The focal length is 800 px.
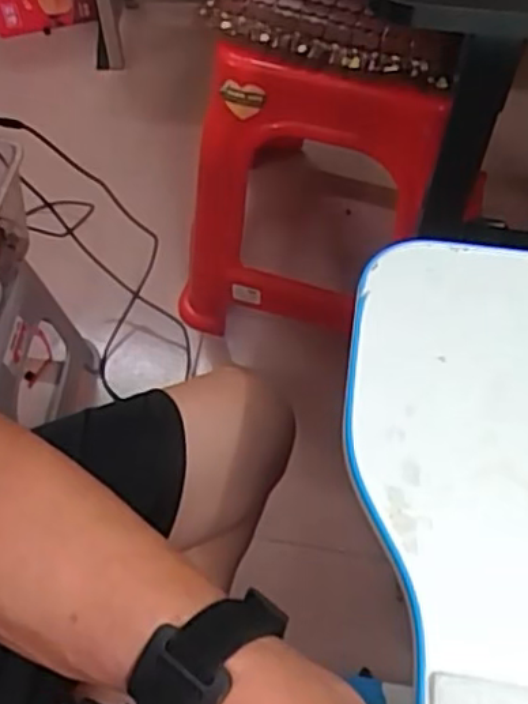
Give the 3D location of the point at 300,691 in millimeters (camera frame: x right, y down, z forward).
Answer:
(13, 126, 315)

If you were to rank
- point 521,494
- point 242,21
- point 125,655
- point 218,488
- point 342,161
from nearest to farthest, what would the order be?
point 125,655, point 521,494, point 218,488, point 242,21, point 342,161

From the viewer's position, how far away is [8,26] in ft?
5.26

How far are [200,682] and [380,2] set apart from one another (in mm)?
367

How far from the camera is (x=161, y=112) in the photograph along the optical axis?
4.959 feet

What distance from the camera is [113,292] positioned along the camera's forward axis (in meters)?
1.21

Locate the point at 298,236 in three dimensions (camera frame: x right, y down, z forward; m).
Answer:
(0.060, -0.202, 1.376)

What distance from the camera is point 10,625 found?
345 millimetres

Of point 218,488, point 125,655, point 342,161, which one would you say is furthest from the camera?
point 342,161

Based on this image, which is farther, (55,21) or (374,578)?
(55,21)

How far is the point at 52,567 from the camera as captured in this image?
339mm

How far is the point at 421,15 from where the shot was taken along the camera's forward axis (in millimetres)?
447

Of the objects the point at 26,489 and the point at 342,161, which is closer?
the point at 26,489

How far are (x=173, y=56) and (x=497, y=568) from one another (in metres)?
1.38

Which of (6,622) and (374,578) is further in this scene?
(374,578)

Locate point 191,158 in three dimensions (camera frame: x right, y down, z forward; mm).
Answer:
(-140, -373, 1505)

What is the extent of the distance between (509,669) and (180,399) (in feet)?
1.25

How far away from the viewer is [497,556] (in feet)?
1.26

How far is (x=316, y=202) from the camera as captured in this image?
1371mm

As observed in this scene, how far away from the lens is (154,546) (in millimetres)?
347

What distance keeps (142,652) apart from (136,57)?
1.47m

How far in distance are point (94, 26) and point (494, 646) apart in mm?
1591

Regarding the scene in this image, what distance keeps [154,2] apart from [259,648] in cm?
151.5
